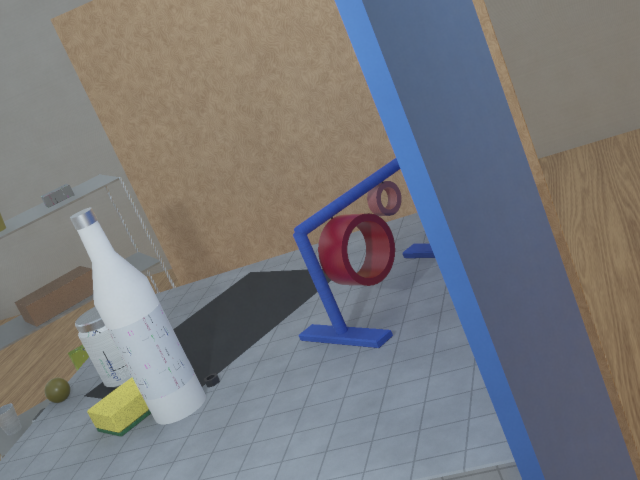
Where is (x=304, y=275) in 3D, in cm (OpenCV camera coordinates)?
(-2.6, 6.0, 155.3)

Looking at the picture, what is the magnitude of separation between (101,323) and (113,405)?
163 millimetres

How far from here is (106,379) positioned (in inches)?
55.53

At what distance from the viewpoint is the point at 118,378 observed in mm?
1402

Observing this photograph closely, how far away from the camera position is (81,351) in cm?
296.5

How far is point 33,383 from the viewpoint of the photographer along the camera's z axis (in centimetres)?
439.8

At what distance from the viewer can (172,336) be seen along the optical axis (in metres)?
1.21

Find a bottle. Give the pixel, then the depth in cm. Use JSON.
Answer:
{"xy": [139, 328], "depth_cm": 117.9}

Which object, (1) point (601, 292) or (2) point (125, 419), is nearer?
(2) point (125, 419)

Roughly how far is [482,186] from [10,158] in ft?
15.45

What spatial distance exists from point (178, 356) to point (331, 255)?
0.799 feet

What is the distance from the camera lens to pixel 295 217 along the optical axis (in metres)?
1.89

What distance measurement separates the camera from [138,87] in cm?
185.1

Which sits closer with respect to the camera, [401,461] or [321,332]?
[401,461]

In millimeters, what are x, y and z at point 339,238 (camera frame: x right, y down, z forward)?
(25, -2, 1192)

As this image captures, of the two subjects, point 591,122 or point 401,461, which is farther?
point 591,122

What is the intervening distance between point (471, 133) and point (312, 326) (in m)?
0.40

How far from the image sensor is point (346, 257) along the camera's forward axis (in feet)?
3.91
